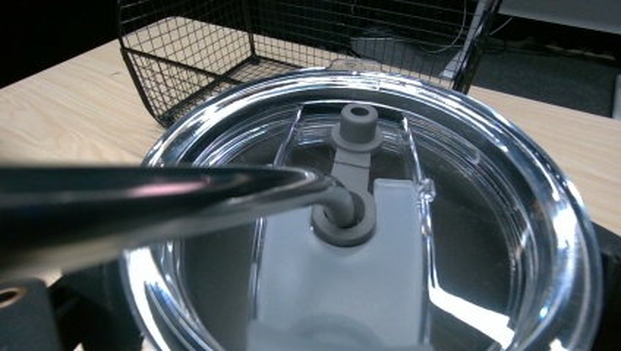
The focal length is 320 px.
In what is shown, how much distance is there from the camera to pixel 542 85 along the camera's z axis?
1.569 meters

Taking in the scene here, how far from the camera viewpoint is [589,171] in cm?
32.4

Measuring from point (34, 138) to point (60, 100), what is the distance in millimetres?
83

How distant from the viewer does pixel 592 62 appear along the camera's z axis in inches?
67.49

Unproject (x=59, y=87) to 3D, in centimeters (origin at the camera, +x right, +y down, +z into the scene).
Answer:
(-37.2, -13.1, 46.8)

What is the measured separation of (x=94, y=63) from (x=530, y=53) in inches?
83.38

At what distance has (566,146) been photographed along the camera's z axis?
1.155 ft

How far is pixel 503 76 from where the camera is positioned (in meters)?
1.631

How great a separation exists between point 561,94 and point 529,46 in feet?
1.696

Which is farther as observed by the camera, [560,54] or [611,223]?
[560,54]

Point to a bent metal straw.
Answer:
[182, 195]

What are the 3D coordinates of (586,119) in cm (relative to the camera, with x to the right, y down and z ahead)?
(33.9, -6.9, 38.7)

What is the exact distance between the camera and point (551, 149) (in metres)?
0.349

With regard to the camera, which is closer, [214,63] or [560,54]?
[214,63]

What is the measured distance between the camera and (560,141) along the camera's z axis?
0.359 meters

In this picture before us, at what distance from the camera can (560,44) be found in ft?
5.944

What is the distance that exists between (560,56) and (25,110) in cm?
230.1

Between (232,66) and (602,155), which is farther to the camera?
(232,66)
